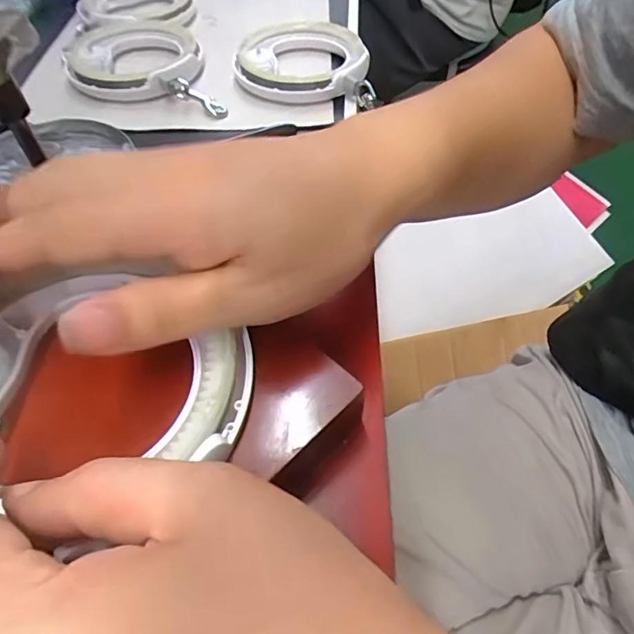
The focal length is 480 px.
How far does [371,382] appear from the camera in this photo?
0.223 metres

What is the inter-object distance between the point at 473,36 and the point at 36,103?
0.937 metres

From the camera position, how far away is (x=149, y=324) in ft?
0.535

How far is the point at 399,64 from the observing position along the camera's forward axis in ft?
3.293

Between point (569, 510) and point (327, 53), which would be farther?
point (327, 53)

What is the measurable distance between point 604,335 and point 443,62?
36.80 inches

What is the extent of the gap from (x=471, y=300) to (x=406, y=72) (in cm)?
55.6

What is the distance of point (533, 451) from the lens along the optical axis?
1.222ft

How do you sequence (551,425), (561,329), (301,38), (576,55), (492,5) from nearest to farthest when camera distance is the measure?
1. (576,55)
2. (551,425)
3. (561,329)
4. (301,38)
5. (492,5)

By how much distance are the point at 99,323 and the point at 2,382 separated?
0.065 meters

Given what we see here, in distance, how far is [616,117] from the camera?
10.85 inches

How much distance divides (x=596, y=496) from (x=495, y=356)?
49.4cm

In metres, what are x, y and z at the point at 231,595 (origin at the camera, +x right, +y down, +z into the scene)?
(-0.018, 0.058, 0.099)

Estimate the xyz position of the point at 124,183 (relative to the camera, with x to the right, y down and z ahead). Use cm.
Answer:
(-6.8, -4.7, 17.0)

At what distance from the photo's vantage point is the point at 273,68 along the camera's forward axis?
0.473 m

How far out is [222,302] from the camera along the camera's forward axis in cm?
16.8

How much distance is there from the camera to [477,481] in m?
0.371

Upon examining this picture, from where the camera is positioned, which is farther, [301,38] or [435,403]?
[301,38]

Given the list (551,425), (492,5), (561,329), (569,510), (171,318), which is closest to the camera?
(171,318)

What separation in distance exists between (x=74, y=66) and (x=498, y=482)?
528 mm

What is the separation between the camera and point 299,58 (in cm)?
51.8

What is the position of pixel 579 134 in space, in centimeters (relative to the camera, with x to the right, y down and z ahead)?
(15.9, -11.0, 29.0)

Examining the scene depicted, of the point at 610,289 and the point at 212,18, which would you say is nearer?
the point at 610,289
